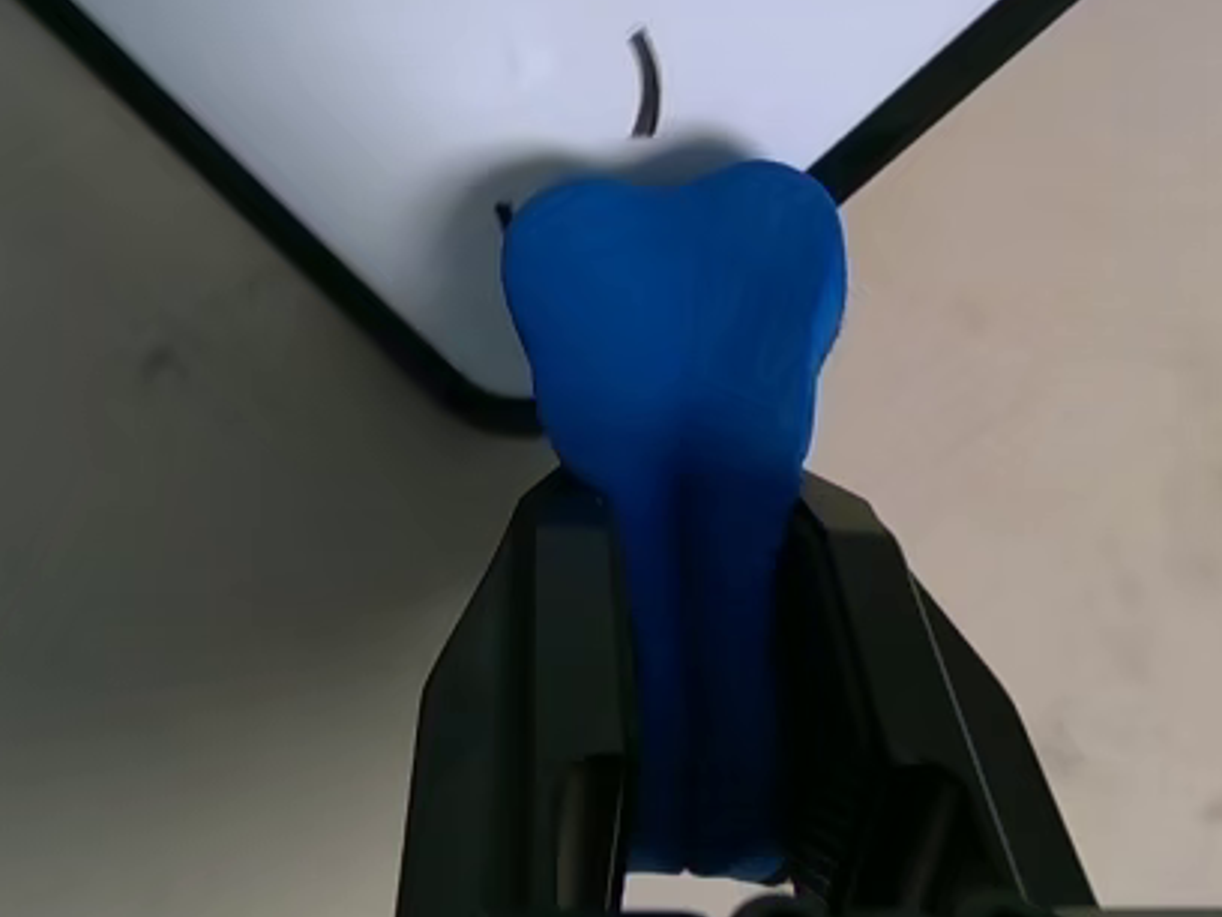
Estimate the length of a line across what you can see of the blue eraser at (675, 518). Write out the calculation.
Real size ~ 7.0 cm
Edge pixels: (675, 181), (675, 873)
Apparent size = 873 - 181 = 692 px
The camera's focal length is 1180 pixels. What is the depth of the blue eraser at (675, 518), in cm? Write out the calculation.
Depth = focal length * real size / apparent size = 1180 * 7.0 / 692 = 11.9 cm
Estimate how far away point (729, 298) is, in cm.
12.2
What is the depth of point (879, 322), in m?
0.168
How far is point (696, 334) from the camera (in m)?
0.122
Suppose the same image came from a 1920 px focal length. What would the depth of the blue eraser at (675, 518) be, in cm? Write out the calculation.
Depth = focal length * real size / apparent size = 1920 * 7.0 / 692 = 19.4 cm
